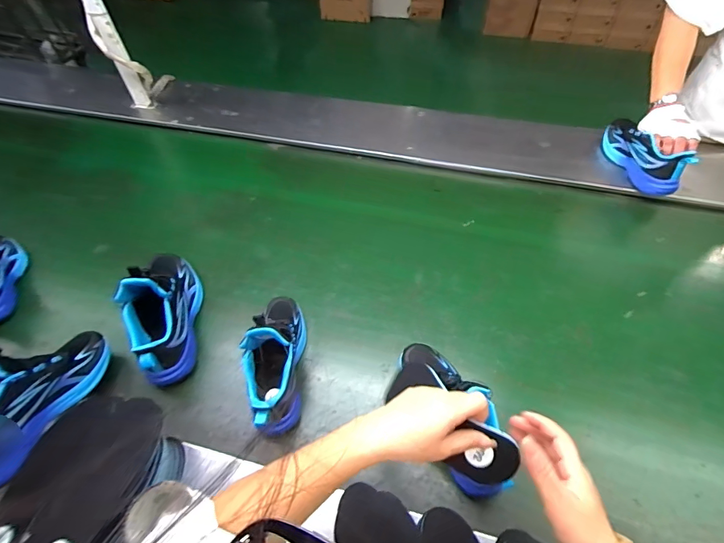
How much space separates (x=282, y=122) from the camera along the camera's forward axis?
1.273 m

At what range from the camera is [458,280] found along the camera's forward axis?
0.853 m

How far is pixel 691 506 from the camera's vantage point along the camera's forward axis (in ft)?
1.971

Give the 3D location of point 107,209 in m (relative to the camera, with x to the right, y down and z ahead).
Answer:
(-0.680, -0.166, 1.084)

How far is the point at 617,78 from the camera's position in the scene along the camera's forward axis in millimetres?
2350

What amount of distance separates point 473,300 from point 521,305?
9.1cm

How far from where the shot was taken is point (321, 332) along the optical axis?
2.545ft

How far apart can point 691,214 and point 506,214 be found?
1.644 feet

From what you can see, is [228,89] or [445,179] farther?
[228,89]

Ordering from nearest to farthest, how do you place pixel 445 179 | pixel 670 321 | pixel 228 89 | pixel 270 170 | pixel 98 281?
1. pixel 670 321
2. pixel 98 281
3. pixel 445 179
4. pixel 270 170
5. pixel 228 89

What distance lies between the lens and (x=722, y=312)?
0.792 m

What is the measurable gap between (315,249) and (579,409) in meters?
0.582

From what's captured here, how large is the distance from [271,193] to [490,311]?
0.618m

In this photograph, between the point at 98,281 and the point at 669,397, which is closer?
the point at 669,397

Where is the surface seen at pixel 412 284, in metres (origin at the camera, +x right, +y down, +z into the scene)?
(0.104, 0.028, 0.835)

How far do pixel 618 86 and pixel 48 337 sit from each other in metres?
2.825

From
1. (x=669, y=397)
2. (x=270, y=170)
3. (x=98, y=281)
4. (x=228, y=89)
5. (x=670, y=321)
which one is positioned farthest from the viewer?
(x=228, y=89)

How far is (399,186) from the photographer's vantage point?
1.001 meters

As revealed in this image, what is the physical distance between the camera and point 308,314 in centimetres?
79.4

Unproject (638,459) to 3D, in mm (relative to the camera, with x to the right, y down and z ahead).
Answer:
(428, 290, 628)

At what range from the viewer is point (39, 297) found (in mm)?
785

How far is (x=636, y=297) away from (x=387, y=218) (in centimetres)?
53.9

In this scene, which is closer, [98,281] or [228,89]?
[98,281]
